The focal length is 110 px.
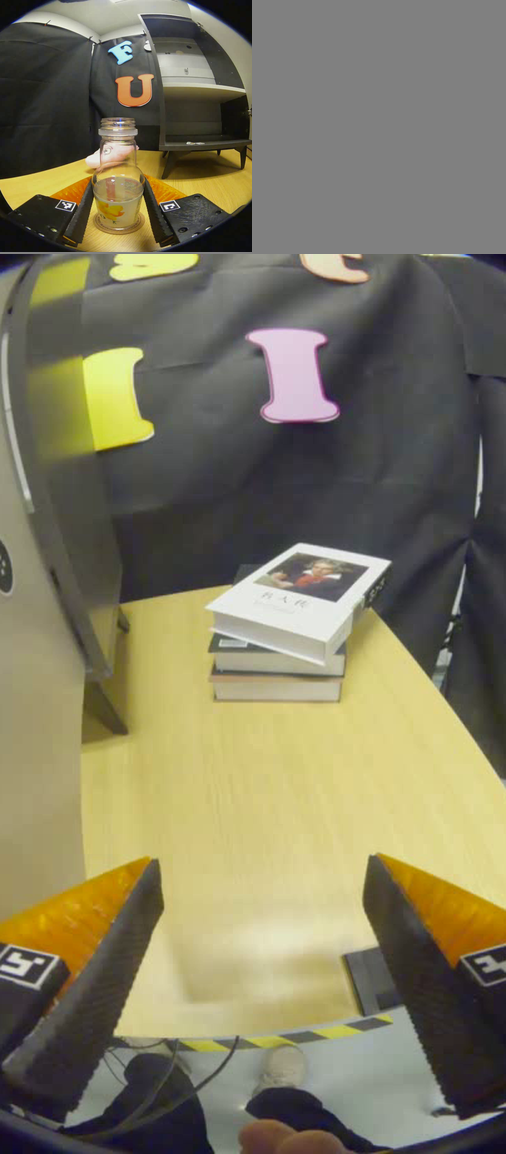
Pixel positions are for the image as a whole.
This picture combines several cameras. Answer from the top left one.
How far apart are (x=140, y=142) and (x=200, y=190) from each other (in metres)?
0.590

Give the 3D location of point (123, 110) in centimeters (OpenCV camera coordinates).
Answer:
(-1.9, -13.1, 84.2)

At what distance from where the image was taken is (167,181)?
31.1 cm

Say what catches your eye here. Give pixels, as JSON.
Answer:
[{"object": "white ceiling", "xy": [94, 14]}]

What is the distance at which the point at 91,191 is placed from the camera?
10.3 centimetres

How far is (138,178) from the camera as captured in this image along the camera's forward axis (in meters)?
0.104

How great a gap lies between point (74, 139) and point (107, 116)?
0.332 metres

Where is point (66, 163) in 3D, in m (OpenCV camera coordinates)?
(-0.444, 0.322, 0.708)

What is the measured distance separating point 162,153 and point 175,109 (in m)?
0.289

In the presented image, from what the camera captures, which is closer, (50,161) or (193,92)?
(193,92)

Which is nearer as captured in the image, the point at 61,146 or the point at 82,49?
the point at 61,146

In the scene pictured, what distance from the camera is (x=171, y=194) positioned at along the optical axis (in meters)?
0.084

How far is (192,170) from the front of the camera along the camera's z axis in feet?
1.191

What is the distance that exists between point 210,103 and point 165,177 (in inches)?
18.34

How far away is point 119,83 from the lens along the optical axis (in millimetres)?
871

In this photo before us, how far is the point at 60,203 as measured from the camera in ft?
0.190

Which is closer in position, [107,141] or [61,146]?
[107,141]

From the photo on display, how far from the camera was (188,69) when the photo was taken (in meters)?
0.506
